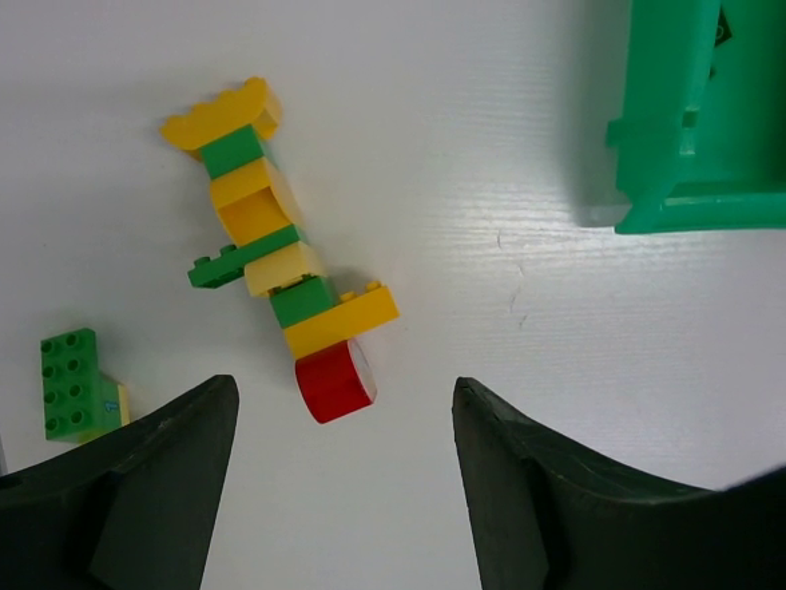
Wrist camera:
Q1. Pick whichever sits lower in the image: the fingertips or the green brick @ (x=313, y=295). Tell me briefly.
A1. In the image, the fingertips appear lower than the green brick @ (x=313, y=295).

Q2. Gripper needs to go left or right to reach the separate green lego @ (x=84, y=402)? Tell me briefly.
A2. For the separate green lego @ (x=84, y=402), it's left.

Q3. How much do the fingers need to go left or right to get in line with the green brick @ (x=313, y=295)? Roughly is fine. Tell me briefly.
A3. Estimate: 0.02 m left.

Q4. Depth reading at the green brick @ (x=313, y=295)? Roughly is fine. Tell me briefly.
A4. I'd estimate 0.29 m.

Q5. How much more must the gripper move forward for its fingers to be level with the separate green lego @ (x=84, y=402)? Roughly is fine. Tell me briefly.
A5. Around 0.08 m to go.

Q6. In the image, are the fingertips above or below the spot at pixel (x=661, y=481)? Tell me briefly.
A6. In the image, the fingertips are above the spot at pixel (x=661, y=481).

